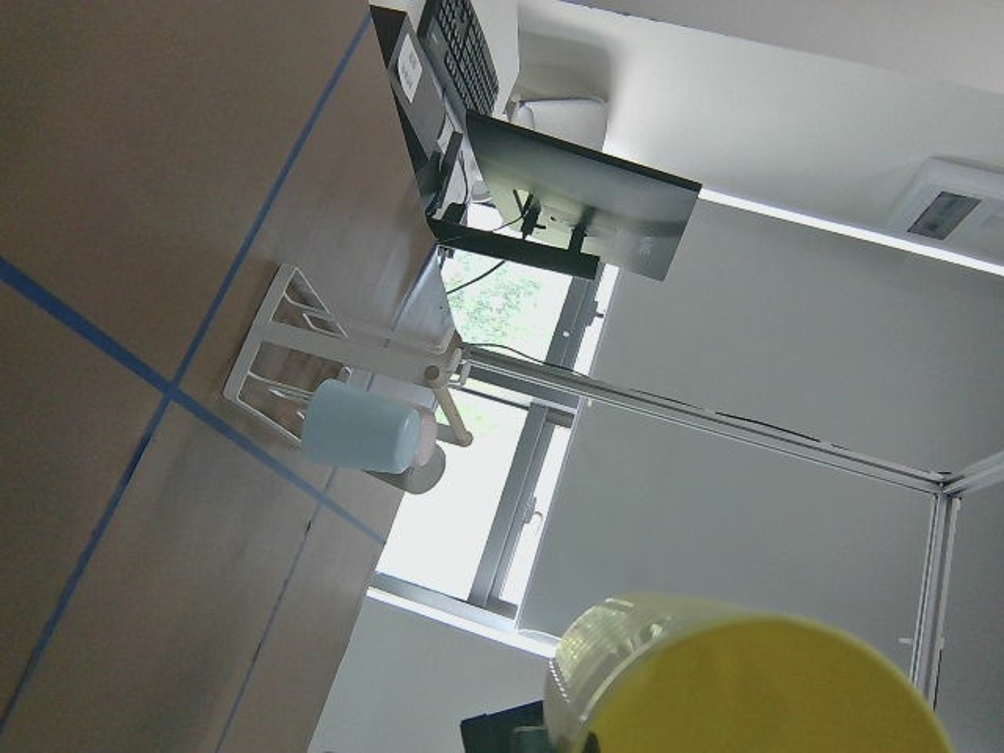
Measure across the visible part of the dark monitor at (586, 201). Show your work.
Real span ~ 31.5 cm
Endpoints: (479, 166), (683, 233)
Span in pixels = sqrt((683 - 479)**2 + (233 - 166)**2) = 215 px
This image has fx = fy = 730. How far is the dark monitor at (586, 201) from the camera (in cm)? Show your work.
Depth = focal length * real span / span in pixels = 730 * 31.5 / 215 = 107.0 cm
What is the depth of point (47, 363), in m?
0.425
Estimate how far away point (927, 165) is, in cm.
224.5
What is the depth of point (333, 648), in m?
1.156
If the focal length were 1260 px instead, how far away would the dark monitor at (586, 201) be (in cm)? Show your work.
Depth = focal length * real span / span in pixels = 1260 * 31.5 / 215 = 184.6 cm
